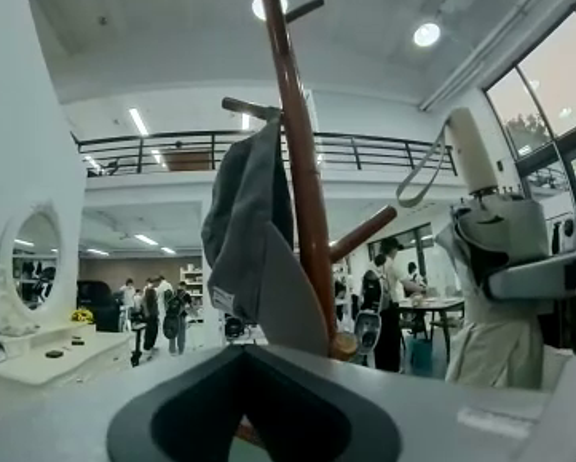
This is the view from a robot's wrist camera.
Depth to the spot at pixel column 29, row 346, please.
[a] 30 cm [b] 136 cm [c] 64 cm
c
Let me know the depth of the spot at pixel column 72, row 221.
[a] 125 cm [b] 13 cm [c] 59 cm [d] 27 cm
a
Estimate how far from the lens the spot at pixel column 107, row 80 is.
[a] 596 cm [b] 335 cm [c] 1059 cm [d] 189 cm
b
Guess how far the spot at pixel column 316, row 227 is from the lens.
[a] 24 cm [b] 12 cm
a
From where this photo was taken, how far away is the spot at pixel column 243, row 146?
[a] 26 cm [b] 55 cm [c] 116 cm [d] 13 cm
a
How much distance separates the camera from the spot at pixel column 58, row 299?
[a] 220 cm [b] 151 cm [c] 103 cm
c
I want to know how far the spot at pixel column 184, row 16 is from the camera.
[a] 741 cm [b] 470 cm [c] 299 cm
c
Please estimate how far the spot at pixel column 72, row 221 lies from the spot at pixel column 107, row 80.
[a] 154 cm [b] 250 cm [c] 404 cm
c
